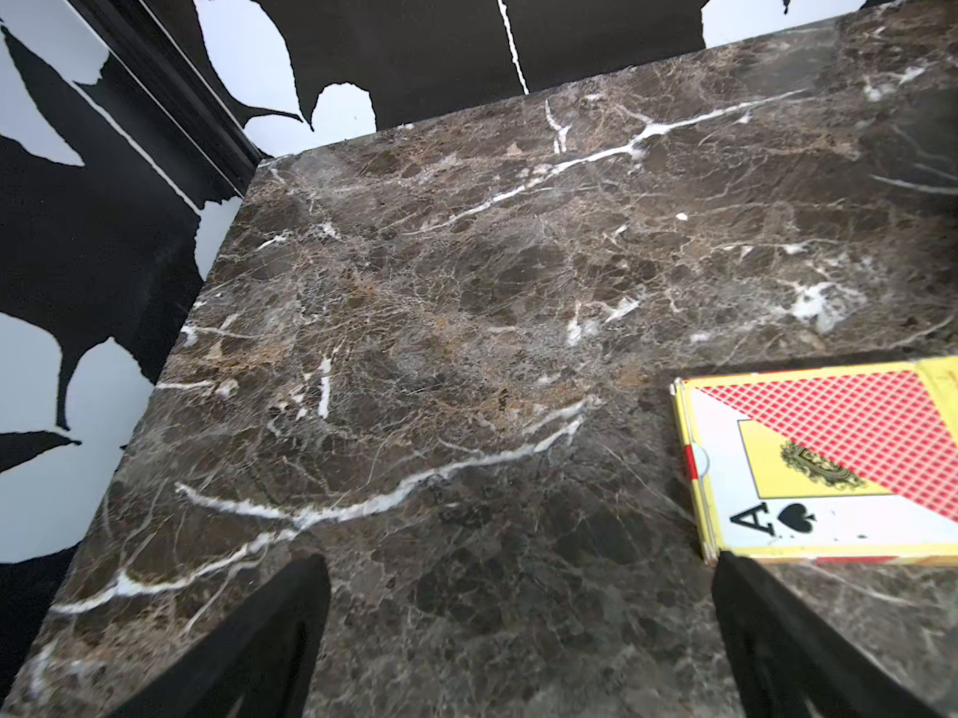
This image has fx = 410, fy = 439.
Along where the gripper points, the separation between its tips and the yellow-red card pack is 50 mm.
The lateral offset of the yellow-red card pack from the gripper fingertips is 121 mm to the right.
